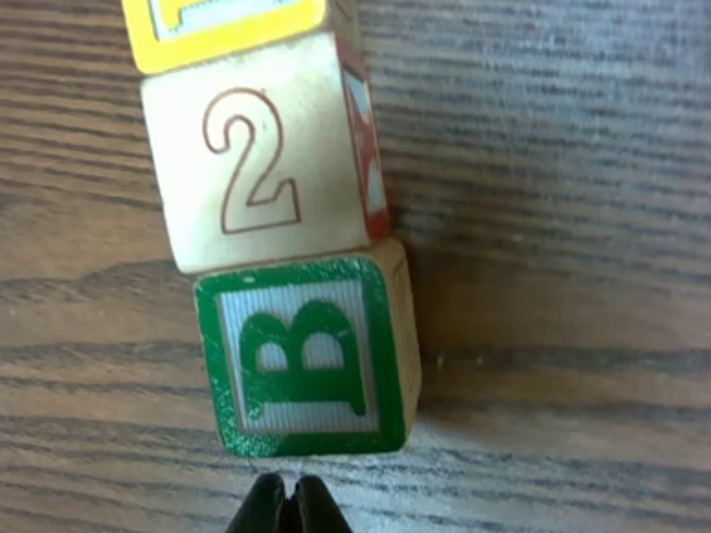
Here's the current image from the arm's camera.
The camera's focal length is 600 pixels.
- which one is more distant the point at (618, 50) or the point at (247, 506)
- The point at (618, 50)
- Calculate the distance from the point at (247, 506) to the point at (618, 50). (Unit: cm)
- Around 9.3 cm
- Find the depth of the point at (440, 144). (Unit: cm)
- Around 11.1 cm
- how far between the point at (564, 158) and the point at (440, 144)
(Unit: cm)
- Around 2.1 cm
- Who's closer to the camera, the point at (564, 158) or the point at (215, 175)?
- The point at (215, 175)
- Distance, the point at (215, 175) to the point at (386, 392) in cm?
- Around 4.2 cm
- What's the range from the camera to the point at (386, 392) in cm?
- Around 9.2 cm
